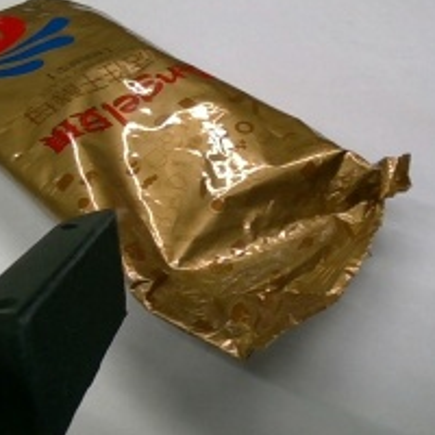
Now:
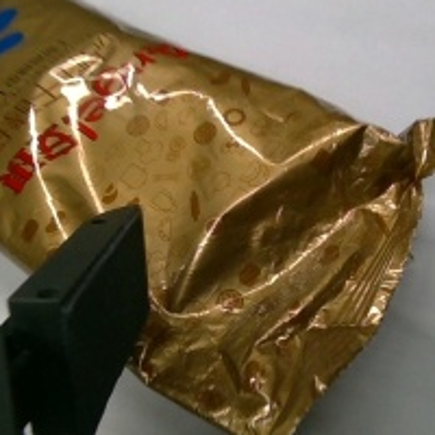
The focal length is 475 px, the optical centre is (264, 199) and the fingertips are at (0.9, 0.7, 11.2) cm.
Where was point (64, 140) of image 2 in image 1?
[101, 120]
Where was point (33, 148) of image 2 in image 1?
[75, 121]
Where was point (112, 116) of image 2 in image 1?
[143, 110]
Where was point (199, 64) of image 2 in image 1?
[219, 85]
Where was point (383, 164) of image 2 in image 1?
[356, 183]
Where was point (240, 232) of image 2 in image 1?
[236, 213]
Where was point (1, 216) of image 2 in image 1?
[39, 168]
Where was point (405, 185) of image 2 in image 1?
[370, 205]
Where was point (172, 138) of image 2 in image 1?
[192, 135]
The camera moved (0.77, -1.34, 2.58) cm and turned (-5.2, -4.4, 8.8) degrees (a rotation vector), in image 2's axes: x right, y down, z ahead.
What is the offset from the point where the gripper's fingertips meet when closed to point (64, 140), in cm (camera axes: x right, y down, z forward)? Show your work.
In image 1: (101, 120)
Lens distortion: small
Without the rotation = (101, 120) rotated by (5.2, 4.4, -8.8) degrees = (125, 101)
Disparity in x = 125 - 64 = 61 px
Pixels from centre = 125 - 264 = -139 px
Depth = (focal length * move right - pixels from centre * move ahead) / disparity = (475 * 0.77 - (-139) * 2.58) / 61 = (365.75 - (-358.62)) / 61 = 724.37 / 61 = 11.9 cm
Right of the camera = (x - centre x) * depth / focal length = (64 - 264) * 11.9 / 475 = -5.0 cm
Down from the camera = (y - centre y) * depth / focal length = (140 - 199) * 11.9 / 475 = -1.5 cm
From the fingertips = (right, down, depth) - fingertips = (-5.0, -1.5, 11.9) - (0.9, 0.7, 11.2) = (-5.9, -2.2, 0.7) cm
Would the fingertips close on that exact spot? no
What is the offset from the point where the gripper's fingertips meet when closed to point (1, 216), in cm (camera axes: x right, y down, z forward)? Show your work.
In image 1: (39, 168)
Lens distortion: small
Without the rotation = (39, 168) rotated by (5.2, 4.4, -8.8) degrees = (75, 158)
Disparity in x = 75 - 1 = 74 px
Pixels from centre = 75 - 264 = -189 px
Depth = (focal length * move right - pixels from centre * move ahead) / disparity = (475 * 0.77 - (-189) * 2.58) / 74 = (365.75 - (-487.62)) / 74 = 853.37 / 74 = 11.5 cm
Right of the camera = (x - centre x) * depth / focal length = (1 - 264) * 11.5 / 475 = -6.4 cm
Down from the camera = (y - centre y) * depth / focal length = (216 - 199) * 11.5 / 475 = 0.4 cm
From the fingertips = (right, down, depth) - fingertips = (-6.4, 0.4, 11.5) - (0.9, 0.7, 11.2) = (-7.3, -0.3, 0.3) cm
Would the fingertips close on that exact spot? no
